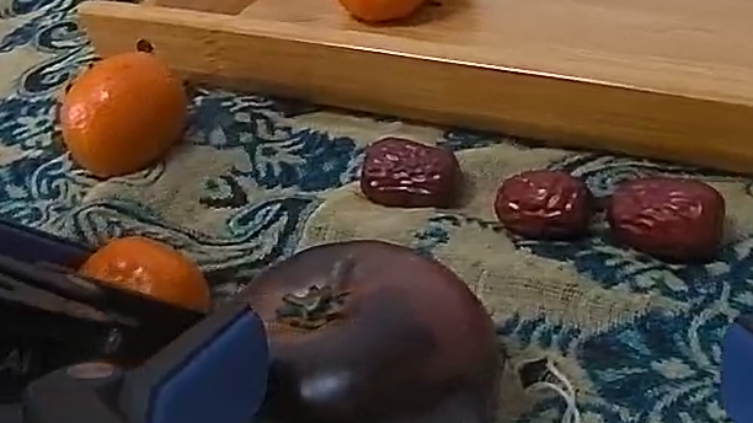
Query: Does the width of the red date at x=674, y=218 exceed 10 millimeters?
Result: yes
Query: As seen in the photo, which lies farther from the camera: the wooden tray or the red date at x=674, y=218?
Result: wooden tray
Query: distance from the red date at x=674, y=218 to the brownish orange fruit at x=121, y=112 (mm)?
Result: 162
